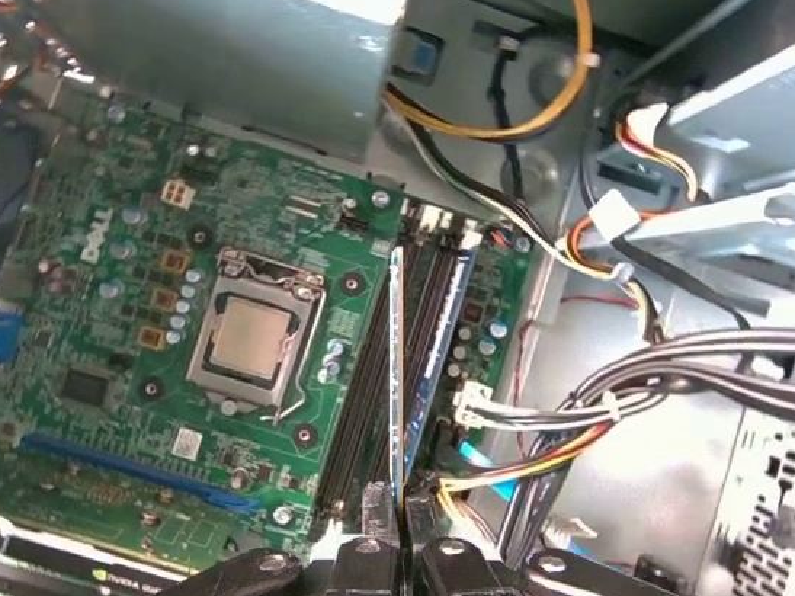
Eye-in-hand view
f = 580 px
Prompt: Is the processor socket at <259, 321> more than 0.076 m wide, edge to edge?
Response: no

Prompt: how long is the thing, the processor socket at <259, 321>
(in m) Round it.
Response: about 0.07 m

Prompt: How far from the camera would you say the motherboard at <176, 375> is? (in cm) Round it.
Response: about 27 cm

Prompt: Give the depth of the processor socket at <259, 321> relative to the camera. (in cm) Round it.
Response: about 27 cm

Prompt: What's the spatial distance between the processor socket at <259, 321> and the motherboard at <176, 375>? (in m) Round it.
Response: about 0.05 m

